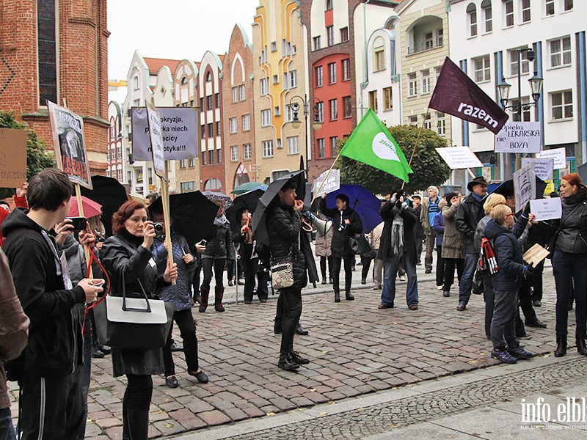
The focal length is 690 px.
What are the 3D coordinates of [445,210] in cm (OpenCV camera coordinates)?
(264, -16, 1195)

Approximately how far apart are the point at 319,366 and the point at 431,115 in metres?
40.7

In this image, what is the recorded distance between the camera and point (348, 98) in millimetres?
53989

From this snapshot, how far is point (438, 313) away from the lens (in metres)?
10.4

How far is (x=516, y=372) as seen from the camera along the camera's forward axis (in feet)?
22.6

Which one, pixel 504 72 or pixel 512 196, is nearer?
pixel 512 196

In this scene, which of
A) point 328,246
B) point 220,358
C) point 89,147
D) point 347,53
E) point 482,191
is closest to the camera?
point 220,358

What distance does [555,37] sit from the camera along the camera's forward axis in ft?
125

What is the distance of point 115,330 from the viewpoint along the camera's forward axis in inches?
177

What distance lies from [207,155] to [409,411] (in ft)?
220

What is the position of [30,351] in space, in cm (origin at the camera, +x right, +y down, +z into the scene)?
(-137, 69, 362)

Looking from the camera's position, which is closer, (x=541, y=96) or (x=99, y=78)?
(x=99, y=78)

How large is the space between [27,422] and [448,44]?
44152 millimetres

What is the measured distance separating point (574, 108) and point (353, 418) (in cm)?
3575

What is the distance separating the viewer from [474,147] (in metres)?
42.6

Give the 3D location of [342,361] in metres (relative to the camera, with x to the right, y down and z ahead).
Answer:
(0.53, 1.53, 7.43)

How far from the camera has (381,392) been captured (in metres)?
6.30

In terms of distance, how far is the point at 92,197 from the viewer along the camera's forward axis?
8400 millimetres

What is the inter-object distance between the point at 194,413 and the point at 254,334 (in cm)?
340

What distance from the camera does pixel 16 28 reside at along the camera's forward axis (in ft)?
81.6

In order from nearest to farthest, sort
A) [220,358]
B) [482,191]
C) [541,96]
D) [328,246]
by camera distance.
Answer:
1. [220,358]
2. [482,191]
3. [328,246]
4. [541,96]

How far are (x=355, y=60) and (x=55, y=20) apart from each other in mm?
31327

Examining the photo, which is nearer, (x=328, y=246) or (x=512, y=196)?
(x=512, y=196)
